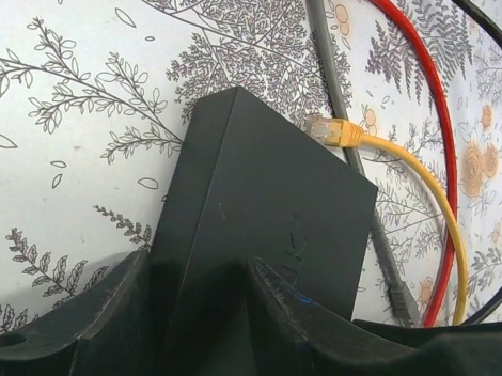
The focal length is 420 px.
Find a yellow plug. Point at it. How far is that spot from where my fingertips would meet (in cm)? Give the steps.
Where the fingertips would meet: at (198, 266), depth ≈ 14.9 cm
Yellow plug: at (330, 131), depth ≈ 20.1 cm
Forward = object depth − fingertip depth = 20.1 − 14.9 = 5.2 cm
Right of the fingertips ≈ 6.3 cm
Down from the fingertips ≈ -5.8 cm
Distance = √(forward² + right² + down²) = √(5.2² + 6.3² + (-5.8)²) = 10.0 cm
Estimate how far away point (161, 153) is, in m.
0.159
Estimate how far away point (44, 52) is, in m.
0.132
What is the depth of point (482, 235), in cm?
35.2
